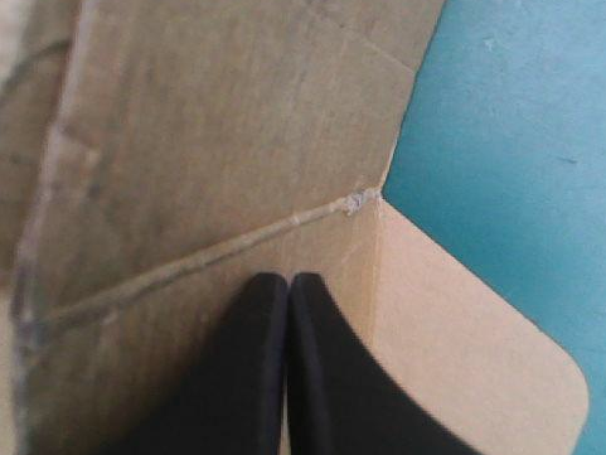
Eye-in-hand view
[INFO] the board near (205, 135) horizontal side vs hand: Left.
[INFO] the board near (205, 135) above/below tool axis (wrist cam): Up 4 centimetres.
